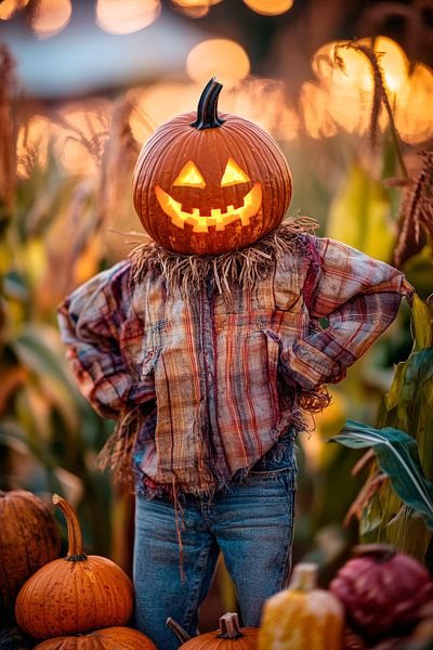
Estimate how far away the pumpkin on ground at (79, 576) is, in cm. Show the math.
Edge pixels: (55, 494), (55, 638)
Real size: about 24.4 cm
Apparent size = 638 - 494 = 144 px
Focal length: about 1510 px
Depth = focal length * real size / apparent size = 1510 * 24.4 / 144 = 255.9 cm
